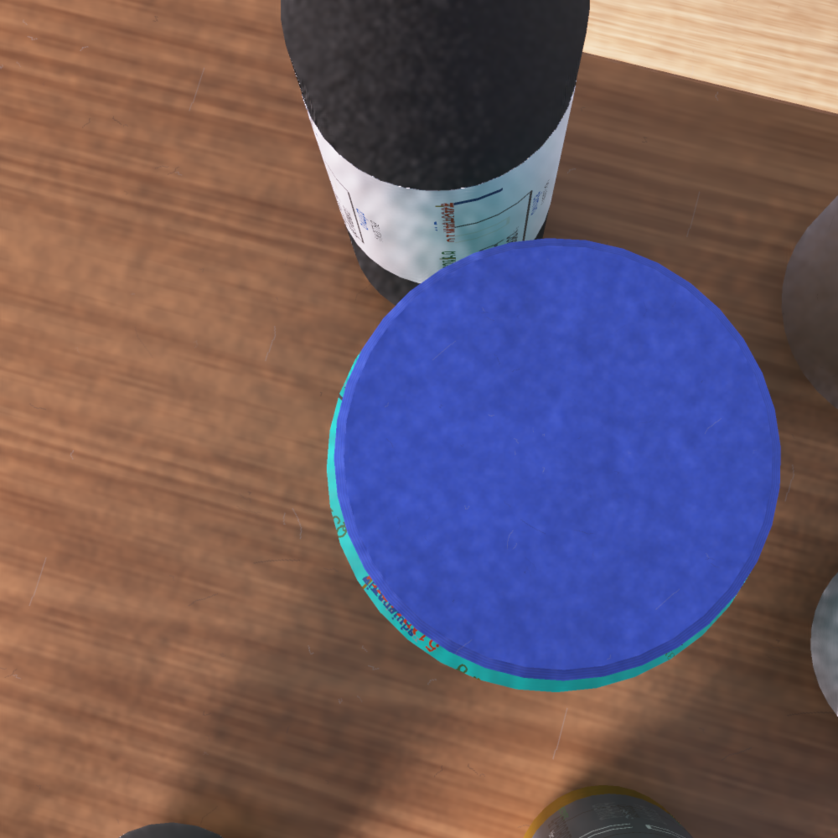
Prompt: For the log: distance between the jar at column 554, row 465 and the spot at column 333, row 186?
(1) 62 millimeters
(2) 112 millimeters
Response: 2

Prompt: For the log: distance between the spot at column 594, row 400 and the spot at column 387, row 272?
(1) 125 millimeters
(2) 84 millimeters
Response: 1

Prompt: For the log: distance between the spot at column 410, row 421 and the spot at column 669, row 474?
(1) 26 millimeters
(2) 47 millimeters
Response: 2

Prompt: For the log: distance between the spot at column 556, row 298 and the spot at column 130, row 618?
(1) 303 millimeters
(2) 193 millimeters
(3) 123 millimeters
Response: 2

Prompt: Is it more than 300 millimeters from the camera to the jar at column 554, row 465?
(1) No
(2) Yes
Response: 1

Prompt: Need to know how much deeper the spot at column 130, row 618 is than the spot at column 594, row 400.
(1) 138 millimeters
(2) 286 millimeters
(3) 198 millimeters
(4) 411 millimeters
Response: 1

